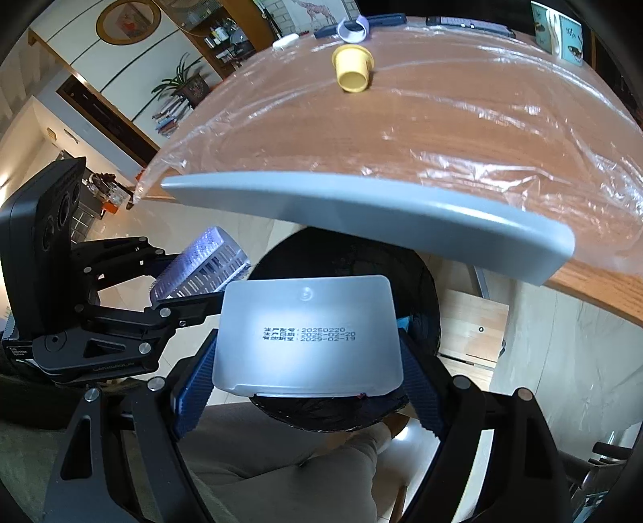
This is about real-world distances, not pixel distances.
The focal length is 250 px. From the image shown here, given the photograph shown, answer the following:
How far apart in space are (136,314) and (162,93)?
1897 millimetres

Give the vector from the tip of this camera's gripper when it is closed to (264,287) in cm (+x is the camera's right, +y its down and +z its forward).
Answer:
(-2.3, -2.9, -1.4)

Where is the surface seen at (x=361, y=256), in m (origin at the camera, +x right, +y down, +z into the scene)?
(0.059, -0.016, 0.274)

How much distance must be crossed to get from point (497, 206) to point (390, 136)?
84 millimetres

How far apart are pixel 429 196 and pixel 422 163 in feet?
0.137

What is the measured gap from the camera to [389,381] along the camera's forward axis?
8.6 centimetres

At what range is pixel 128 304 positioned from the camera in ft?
5.483

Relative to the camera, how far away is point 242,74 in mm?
338

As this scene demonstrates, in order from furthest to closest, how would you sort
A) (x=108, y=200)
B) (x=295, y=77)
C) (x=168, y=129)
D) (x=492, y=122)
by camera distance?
(x=108, y=200)
(x=168, y=129)
(x=295, y=77)
(x=492, y=122)

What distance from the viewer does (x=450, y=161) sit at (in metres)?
0.103

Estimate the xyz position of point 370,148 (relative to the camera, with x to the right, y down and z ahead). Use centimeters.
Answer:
(3.5, -7.1, 12.9)

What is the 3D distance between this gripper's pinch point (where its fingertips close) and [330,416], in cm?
14.8

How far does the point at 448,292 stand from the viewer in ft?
1.387

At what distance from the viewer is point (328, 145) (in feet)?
0.475

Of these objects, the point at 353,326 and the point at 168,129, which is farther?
the point at 168,129

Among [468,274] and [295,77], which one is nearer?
[295,77]

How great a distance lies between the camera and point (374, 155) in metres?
0.125

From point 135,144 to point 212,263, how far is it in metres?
3.364

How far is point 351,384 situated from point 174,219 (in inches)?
83.98

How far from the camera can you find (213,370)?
92 mm

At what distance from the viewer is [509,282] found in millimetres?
688

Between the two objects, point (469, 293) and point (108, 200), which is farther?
point (108, 200)

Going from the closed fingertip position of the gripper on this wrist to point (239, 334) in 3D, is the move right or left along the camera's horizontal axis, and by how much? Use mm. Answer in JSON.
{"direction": "left", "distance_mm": 32}

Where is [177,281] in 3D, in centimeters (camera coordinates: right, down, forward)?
(-8.6, 0.7, 14.5)

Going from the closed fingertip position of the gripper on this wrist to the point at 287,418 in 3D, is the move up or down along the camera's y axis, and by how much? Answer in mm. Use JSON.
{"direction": "down", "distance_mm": 113}

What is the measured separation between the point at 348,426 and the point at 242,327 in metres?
0.160

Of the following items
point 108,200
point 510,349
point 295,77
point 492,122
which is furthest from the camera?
point 108,200
